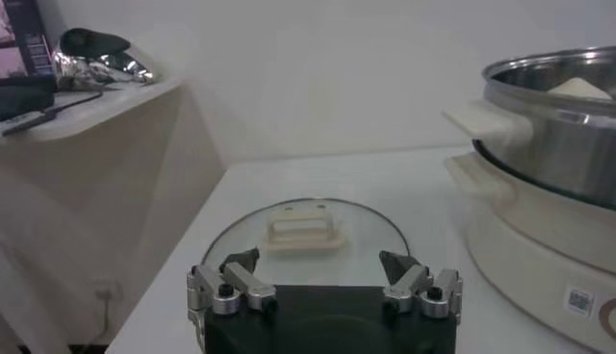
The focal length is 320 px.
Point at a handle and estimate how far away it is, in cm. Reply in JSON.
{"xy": [488, 123], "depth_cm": 26.3}
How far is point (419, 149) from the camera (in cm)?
68.8
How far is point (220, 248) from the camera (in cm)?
45.8
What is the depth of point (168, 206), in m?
0.825
